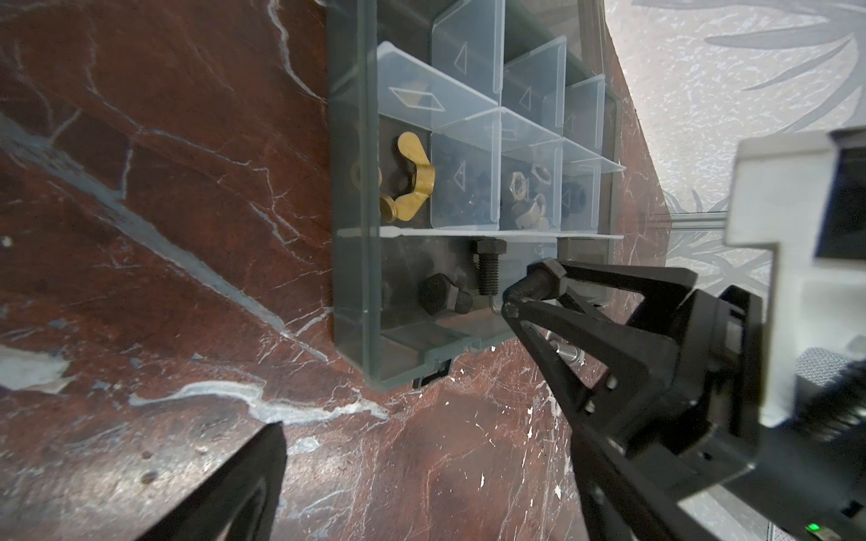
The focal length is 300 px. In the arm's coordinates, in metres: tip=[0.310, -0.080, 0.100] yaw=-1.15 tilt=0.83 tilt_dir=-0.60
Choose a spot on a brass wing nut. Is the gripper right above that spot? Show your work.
Brass wing nut: at (392, 205)
Spot straight below the gripper: (308, 362)
Offset right in the image ≈ 0.036 m
Offset up in the image ≈ 0.078 m
Image right, in the arm's axes = (cos(yaw), sin(yaw)) = (cos(-1.15), sin(-1.15)) = (0.408, -0.913)
Image up, in the arm's axes = (-sin(yaw), cos(yaw)) = (0.913, 0.408)
Move = offset right × image right + offset up × image up = 0.036 × (0.408, -0.913) + 0.078 × (0.913, 0.408) = (0.086, -0.001) m
Goal = tip + move = (0.310, -0.080) + (0.086, -0.001) = (0.396, -0.081) m
Length of the move = √(0.086² + (-0.001)²) = 0.086 m
Lined up (within 0.02 m)? 0.086 ≥ 0.02, so no
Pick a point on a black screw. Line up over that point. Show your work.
Black screw: at (488, 249)
Spot straight below the gripper: (308, 362)
Offset right in the image ≈ 0.126 m
Offset up in the image ≈ 0.056 m
Image right, in the arm's axes = (cos(yaw), sin(yaw)) = (cos(-1.15), sin(-1.15)) = (0.408, -0.913)
Image up, in the arm's axes = (-sin(yaw), cos(yaw)) = (0.913, 0.408)
Move = offset right × image right + offset up × image up = 0.126 × (0.408, -0.913) + 0.056 × (0.913, 0.408) = (0.103, -0.092) m
Goal = tip + move = (0.310, -0.080) + (0.103, -0.092) = (0.413, -0.172) m
Length of the move = √(0.103² + (-0.092)²) = 0.138 m
Lined up before moving (within 0.02 m)? 0.138 ≥ 0.02, so no
